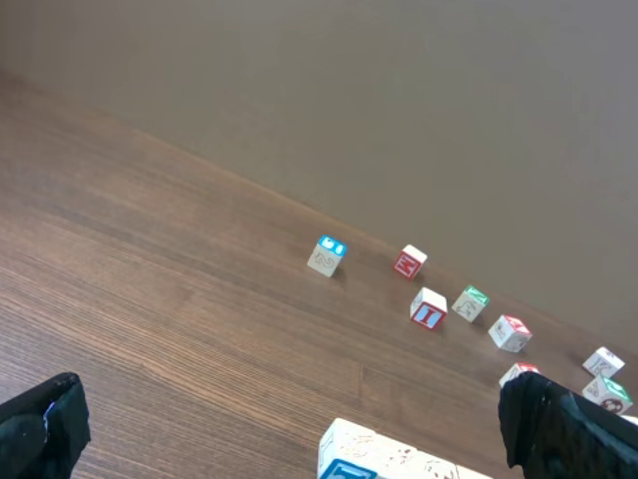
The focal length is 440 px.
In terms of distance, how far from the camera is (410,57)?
1.746ft

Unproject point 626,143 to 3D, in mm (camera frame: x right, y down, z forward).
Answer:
(383, -119, 555)

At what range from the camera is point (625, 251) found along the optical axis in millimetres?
618

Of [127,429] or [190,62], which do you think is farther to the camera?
[190,62]

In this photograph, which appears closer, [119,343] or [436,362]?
[119,343]

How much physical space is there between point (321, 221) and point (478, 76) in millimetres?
265

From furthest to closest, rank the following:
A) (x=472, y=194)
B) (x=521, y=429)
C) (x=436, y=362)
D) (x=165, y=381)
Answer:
(x=472, y=194) → (x=436, y=362) → (x=165, y=381) → (x=521, y=429)

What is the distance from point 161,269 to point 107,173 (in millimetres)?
164

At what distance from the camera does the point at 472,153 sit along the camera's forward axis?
0.58 meters

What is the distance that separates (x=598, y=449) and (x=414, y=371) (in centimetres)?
35.4

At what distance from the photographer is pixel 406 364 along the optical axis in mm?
414

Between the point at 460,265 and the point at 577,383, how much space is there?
20.8 centimetres

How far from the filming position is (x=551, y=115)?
1.799ft

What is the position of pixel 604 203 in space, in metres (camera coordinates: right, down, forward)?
(0.379, -0.048, 0.591)

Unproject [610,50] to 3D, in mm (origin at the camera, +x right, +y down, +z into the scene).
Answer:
(335, -217, 512)

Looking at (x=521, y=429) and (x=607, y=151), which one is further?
(x=607, y=151)

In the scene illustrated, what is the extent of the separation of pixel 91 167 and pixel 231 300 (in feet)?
0.76

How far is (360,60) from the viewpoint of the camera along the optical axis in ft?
1.77

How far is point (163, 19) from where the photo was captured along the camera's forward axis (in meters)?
0.54

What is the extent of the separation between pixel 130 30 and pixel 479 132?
464 millimetres

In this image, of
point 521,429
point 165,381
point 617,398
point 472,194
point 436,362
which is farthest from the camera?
point 472,194

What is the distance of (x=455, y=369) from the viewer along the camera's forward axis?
445 millimetres

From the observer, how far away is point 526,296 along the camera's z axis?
2.174ft
